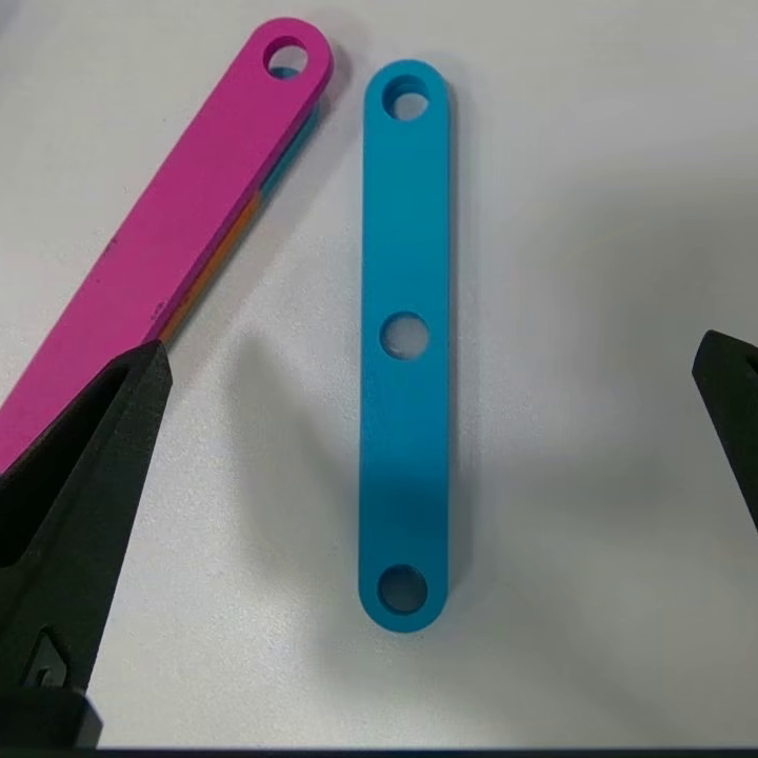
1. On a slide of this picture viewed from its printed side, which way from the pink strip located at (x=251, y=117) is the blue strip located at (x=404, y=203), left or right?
Right.
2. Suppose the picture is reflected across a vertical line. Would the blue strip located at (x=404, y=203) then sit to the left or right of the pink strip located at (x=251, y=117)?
Left.
